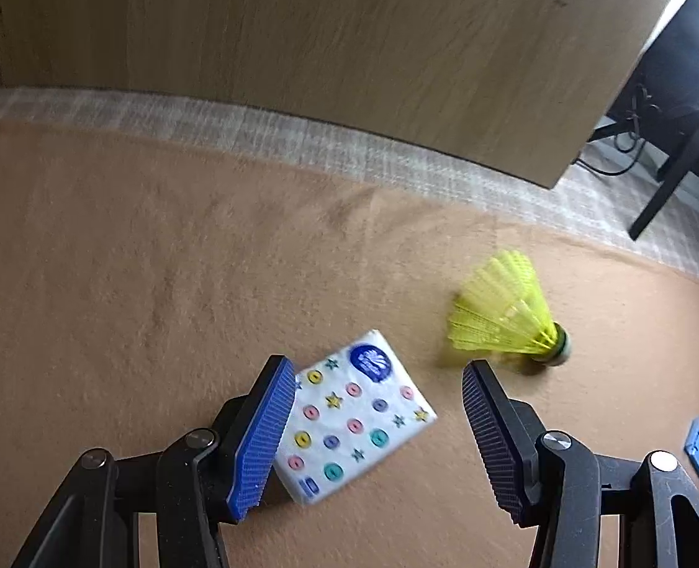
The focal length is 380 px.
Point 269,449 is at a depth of 9.2 centimeters.
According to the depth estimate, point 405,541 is 16.1 centimeters from the camera.
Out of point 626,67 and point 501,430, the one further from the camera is point 626,67.
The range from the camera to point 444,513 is 17.1 centimeters.
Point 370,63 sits 22.5 centimeters from the camera.
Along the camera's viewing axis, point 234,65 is 22.7 centimeters out.
